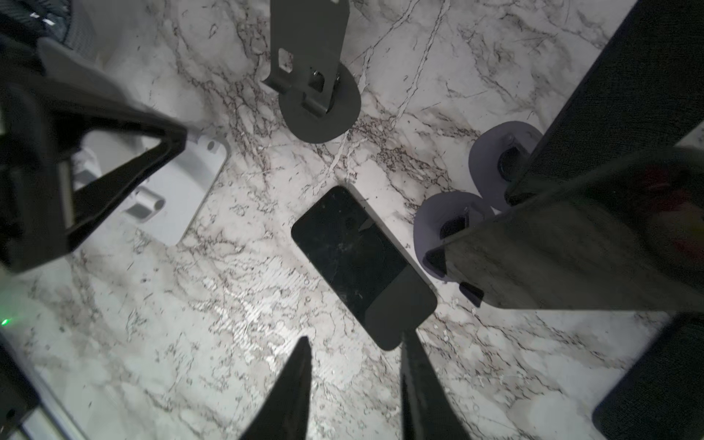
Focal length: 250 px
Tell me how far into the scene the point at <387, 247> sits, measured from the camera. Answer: 239 mm
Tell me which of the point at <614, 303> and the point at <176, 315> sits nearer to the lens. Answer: the point at <614, 303>
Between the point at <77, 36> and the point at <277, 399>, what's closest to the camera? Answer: the point at <277, 399>
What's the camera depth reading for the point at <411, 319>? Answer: 234 mm
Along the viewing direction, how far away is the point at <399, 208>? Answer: 248 mm
